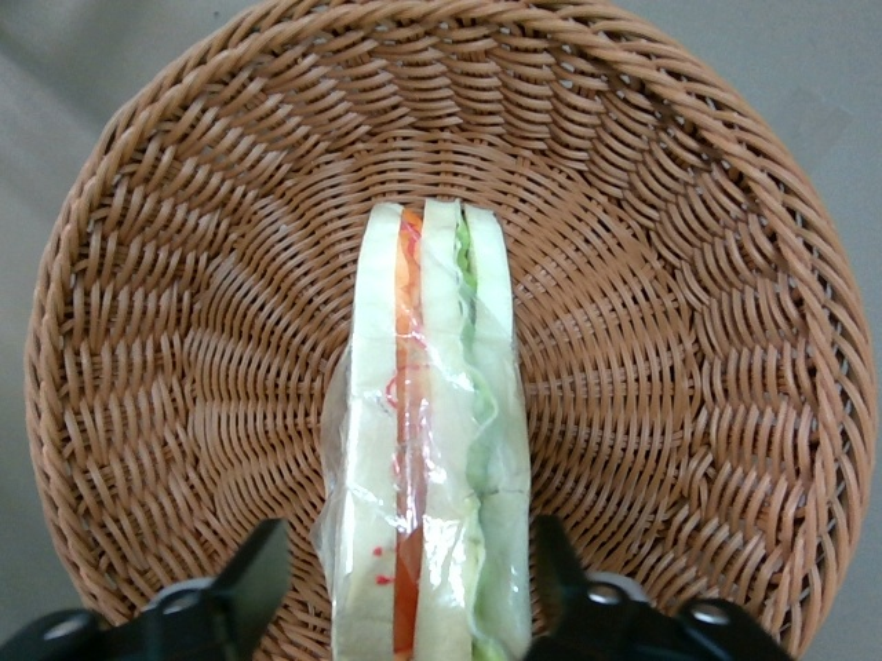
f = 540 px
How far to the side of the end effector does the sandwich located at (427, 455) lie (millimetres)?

8 mm to the right

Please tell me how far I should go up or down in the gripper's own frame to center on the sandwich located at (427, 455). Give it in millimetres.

26 mm up

